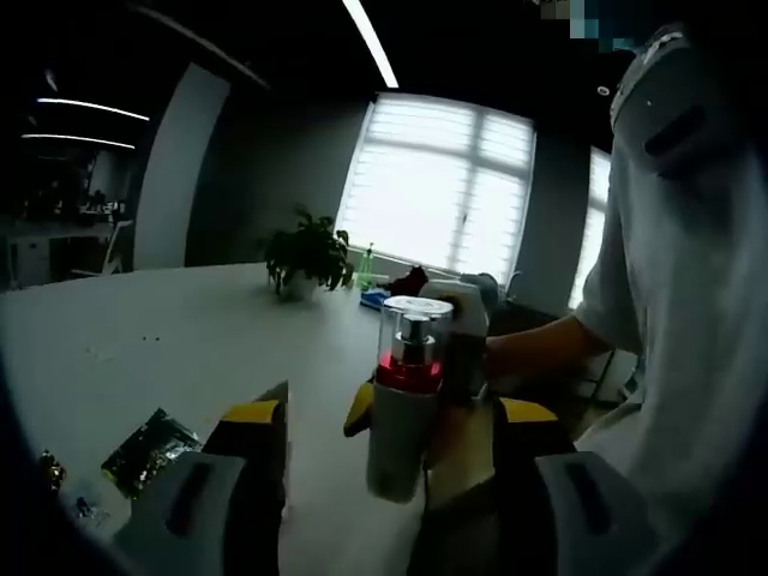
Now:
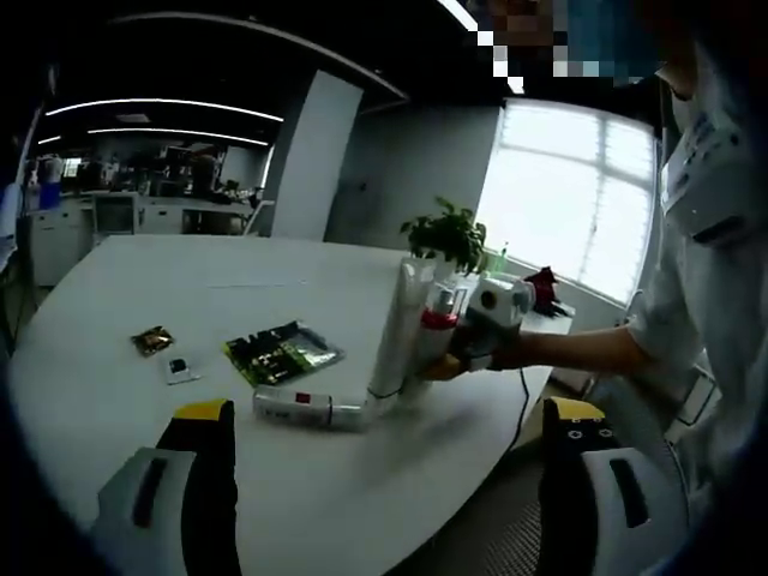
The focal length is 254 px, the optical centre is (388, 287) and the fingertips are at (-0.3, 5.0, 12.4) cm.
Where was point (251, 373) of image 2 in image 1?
[142, 502]
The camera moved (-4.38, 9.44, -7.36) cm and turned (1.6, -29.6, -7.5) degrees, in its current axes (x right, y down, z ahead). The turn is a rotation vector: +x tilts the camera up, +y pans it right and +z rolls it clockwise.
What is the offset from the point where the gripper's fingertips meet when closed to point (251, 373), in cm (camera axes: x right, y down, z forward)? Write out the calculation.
In image 1: (142, 502)
Lens distortion: too large to triangulate
Estimated depth ≈ 27.6 cm
Right of the camera ≈ -17.5 cm
Down from the camera ≈ 11.0 cm
Offset = (right, down, depth) − fingertips = (-17.5, 11.0, 27.6) − (-0.3, 5.0, 12.4) = (-17.2, 6.0, 15.2) cm
Would the fingertips close on that exact spot? no
